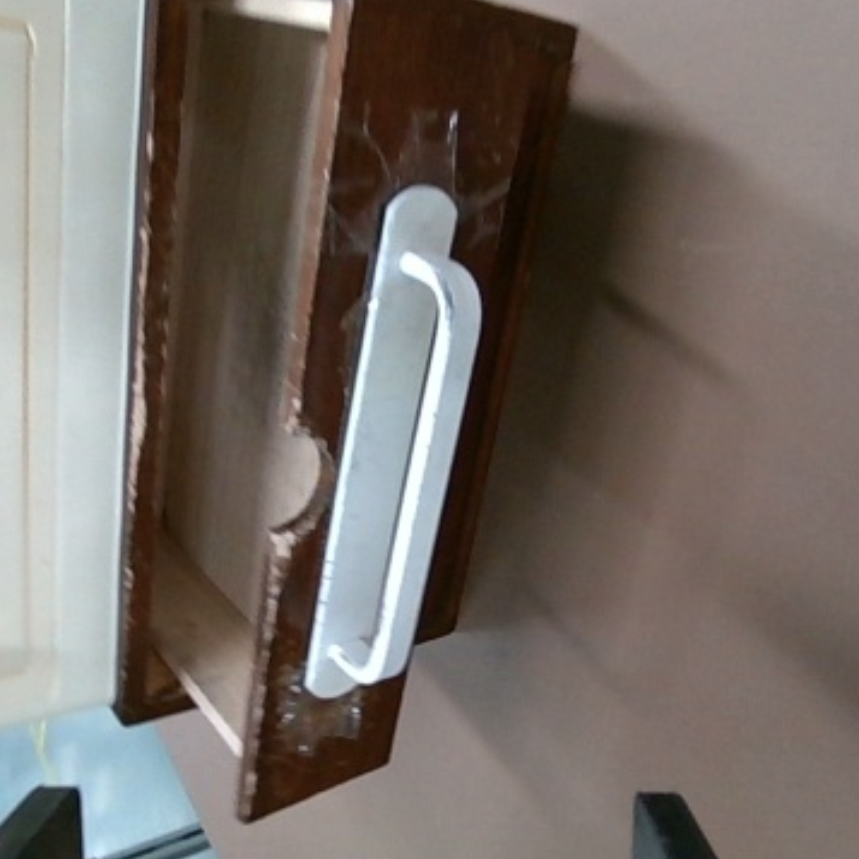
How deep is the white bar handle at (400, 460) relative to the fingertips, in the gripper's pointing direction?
~197 millimetres
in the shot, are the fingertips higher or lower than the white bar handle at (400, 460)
Lower
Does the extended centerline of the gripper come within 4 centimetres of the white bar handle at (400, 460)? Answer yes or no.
Yes
